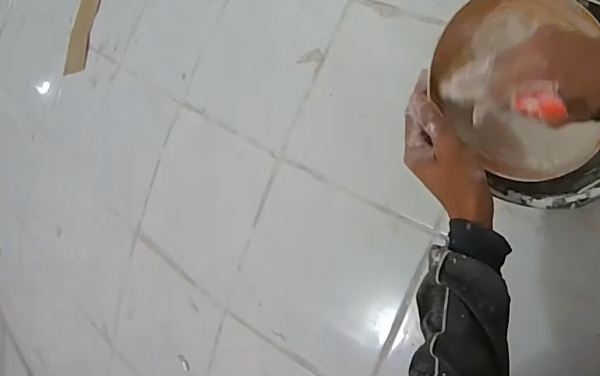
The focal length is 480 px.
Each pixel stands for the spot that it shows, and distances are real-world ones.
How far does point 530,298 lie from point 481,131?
272 mm

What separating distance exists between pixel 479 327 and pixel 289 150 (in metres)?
0.503

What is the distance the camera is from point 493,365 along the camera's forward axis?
37.6cm

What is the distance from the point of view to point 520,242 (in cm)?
60.7

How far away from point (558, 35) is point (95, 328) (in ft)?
3.760

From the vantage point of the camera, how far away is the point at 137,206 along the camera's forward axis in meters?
1.012

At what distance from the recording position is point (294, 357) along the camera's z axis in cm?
77.9

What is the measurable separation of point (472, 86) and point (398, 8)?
15.82 inches

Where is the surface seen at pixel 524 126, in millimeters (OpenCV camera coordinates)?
(239, -66, 469)

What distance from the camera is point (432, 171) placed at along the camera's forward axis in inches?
17.30

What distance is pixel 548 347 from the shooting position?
0.575 meters

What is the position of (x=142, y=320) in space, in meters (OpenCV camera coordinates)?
(-0.358, 0.280, 0.974)

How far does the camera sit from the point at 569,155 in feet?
1.427

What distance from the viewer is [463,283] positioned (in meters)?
0.395

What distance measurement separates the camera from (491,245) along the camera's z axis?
0.414 m

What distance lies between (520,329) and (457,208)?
11.58 inches

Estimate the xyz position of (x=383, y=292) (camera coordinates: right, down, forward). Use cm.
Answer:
(12.1, 15.9, 71.0)
